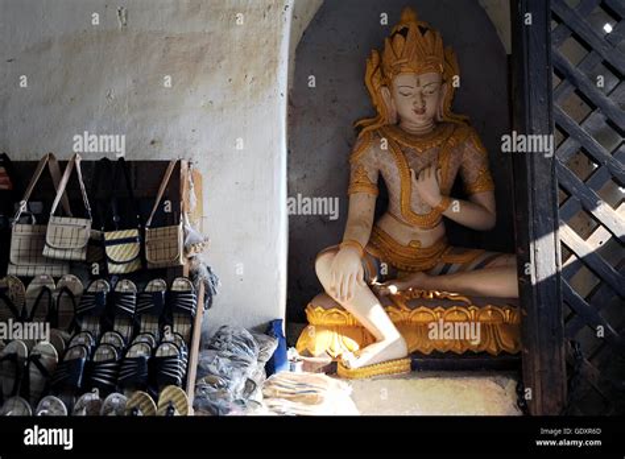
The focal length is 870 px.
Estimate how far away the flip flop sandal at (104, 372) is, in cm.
353.5
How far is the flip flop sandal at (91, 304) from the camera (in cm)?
379.7
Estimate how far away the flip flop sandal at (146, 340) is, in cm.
369.9
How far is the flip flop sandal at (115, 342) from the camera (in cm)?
370.3
